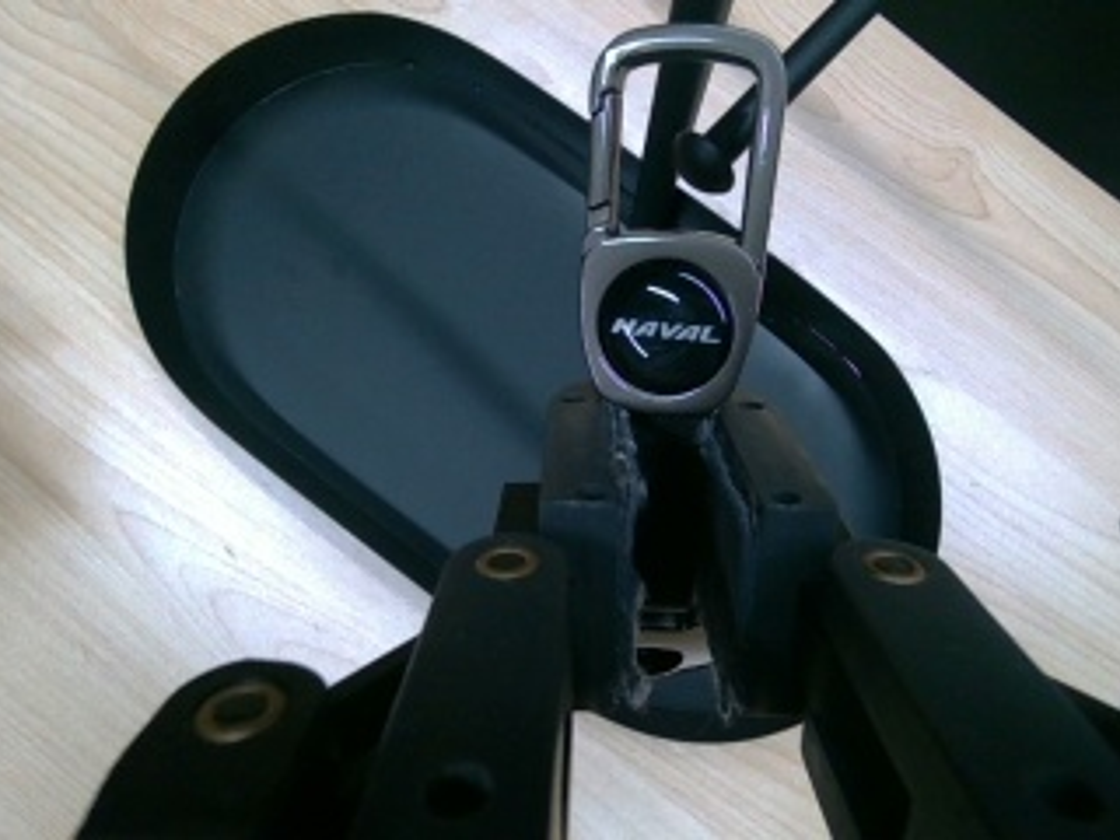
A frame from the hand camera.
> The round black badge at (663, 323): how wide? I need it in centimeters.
Approximately 1.3 cm
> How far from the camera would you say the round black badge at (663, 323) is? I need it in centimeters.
Approximately 7.9 cm
